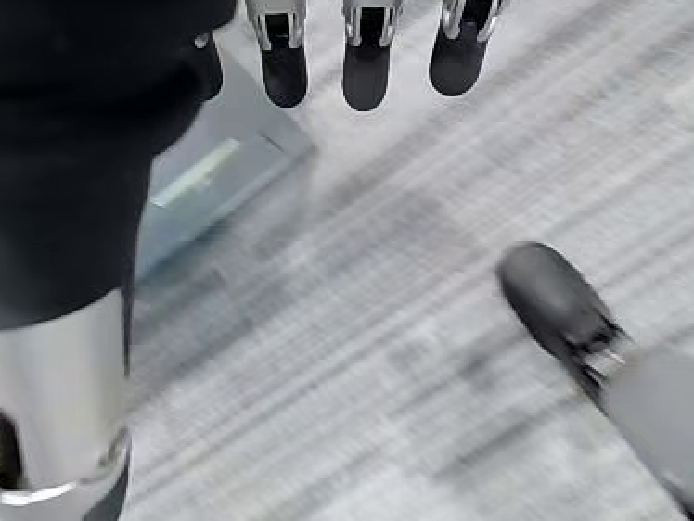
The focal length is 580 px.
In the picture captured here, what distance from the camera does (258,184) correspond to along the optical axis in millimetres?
576

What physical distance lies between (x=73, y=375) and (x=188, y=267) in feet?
1.828

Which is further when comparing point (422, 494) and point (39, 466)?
point (422, 494)

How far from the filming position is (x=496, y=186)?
0.562m

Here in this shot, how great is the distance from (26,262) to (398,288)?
0.526 metres

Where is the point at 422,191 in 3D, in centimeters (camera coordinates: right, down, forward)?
(7.2, -6.7, 57.1)

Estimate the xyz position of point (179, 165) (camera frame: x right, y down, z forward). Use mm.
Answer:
(-139, -78, 471)

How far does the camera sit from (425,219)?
1.865 ft

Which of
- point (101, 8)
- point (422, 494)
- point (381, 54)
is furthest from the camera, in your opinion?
point (422, 494)

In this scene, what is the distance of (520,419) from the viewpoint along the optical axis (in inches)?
21.78

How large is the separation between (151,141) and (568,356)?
50.4cm

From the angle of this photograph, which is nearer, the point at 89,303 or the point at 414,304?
the point at 89,303

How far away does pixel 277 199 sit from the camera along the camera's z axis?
591 millimetres

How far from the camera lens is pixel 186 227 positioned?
0.568 meters

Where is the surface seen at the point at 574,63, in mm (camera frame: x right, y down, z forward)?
(210, -183, 559)

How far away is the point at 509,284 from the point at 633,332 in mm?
114

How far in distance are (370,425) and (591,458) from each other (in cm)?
19.5

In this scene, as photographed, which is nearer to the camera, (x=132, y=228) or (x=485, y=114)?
(x=132, y=228)

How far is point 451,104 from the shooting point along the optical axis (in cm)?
57.2

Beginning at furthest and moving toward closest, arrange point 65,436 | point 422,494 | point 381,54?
point 422,494, point 381,54, point 65,436

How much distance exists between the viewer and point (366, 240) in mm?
575

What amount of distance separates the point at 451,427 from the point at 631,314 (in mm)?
188

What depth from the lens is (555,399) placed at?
1.807ft
